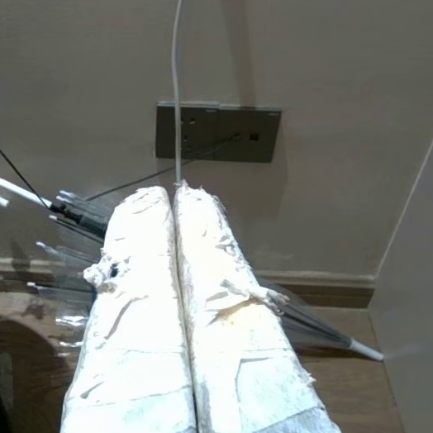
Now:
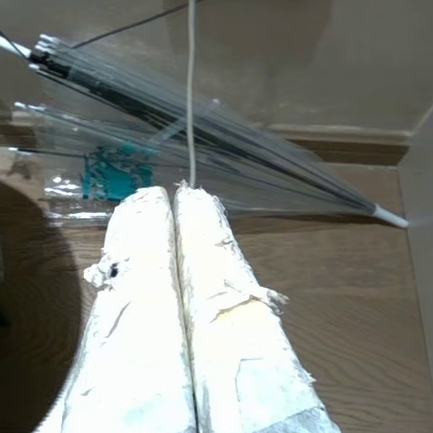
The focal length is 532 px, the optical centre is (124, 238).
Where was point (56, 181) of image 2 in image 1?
[66, 314]
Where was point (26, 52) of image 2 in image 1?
[49, 203]
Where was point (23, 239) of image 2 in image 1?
[33, 369]
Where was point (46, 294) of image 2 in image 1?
[52, 419]
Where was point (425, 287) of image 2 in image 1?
[406, 411]
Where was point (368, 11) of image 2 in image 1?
[316, 172]
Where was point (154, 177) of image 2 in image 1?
hidden
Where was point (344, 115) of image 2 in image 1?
[313, 261]
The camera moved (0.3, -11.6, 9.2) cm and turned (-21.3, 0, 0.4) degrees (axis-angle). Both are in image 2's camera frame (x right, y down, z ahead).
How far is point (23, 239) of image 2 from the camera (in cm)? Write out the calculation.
In image 1: (33, 369)
Lens distortion: small
Corrected for the turn = (33, 369) rotated by (21.3, 0, -0.4) degrees = (35, 169)
Parallax in y = 169 - 239 = -70 px
Pixels from centre = 169 - 238 = -69 px
Depth = (focal length · move down - pixels from centre · move ahead) / parallax = (532 · (-11.6) - (-69) · 9.2) / (-70) = (-6171.2 - (-634.8)) / (-70) = -5536.4 / (-70) = 79.1 cm
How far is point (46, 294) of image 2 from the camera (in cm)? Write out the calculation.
In image 1: (52, 419)
Lens distortion: small
Corrected for the turn = (52, 419) rotated by (21.3, 0, -0.4) degrees = (56, 215)
Parallax in y = 215 - 294 = -79 px
Pixels from centre = 215 - 238 = -23 px
Depth = (focal length · move down - pixels from centre · move ahead) / parallax = (532 · (-11.6) - (-23) · 9.2) / (-79) = (-6171.2 - (-211.6)) / (-79) = -5959.6 / (-79) = 75.4 cm
